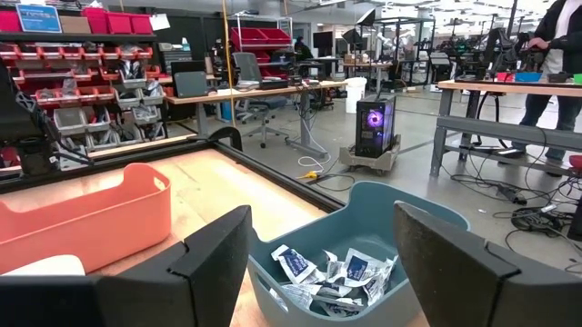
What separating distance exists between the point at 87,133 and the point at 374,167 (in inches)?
92.90

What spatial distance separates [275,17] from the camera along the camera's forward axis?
16.628ft

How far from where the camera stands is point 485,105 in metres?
3.685

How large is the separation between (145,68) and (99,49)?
0.318m

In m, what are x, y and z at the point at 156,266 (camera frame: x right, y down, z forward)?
(-0.028, 0.021, 0.061)

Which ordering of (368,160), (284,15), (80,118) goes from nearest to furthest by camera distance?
(80,118), (368,160), (284,15)

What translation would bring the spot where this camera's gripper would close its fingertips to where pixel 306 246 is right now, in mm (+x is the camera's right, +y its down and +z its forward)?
(7, 76, 233)

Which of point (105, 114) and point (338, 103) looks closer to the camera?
point (105, 114)

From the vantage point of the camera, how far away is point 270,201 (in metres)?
0.509

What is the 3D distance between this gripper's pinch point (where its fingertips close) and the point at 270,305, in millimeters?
182

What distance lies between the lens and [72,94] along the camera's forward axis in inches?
80.10

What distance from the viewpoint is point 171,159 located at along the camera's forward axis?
735mm

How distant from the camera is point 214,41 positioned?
14.229 ft

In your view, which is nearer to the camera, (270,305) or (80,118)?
(270,305)

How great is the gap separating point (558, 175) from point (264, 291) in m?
3.288

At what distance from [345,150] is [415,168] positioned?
28.19 inches

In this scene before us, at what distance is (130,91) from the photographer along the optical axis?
2.187 metres

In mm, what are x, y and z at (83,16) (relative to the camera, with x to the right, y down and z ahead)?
(-1412, -1011, 1962)

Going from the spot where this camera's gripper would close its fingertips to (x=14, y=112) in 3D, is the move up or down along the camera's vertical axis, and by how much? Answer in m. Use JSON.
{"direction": "up", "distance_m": 0.114}

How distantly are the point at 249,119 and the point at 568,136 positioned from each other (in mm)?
3763

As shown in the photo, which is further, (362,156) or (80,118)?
(362,156)

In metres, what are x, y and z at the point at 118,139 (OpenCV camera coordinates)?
(-1.317, -0.202, 2.216)

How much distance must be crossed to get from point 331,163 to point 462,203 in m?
1.269

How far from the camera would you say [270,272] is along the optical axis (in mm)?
308

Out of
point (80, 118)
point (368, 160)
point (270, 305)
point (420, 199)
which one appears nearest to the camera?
point (270, 305)

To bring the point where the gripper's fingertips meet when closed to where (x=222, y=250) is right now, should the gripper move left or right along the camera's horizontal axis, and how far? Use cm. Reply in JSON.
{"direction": "left", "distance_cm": 2.8}

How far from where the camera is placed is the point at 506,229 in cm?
188.9
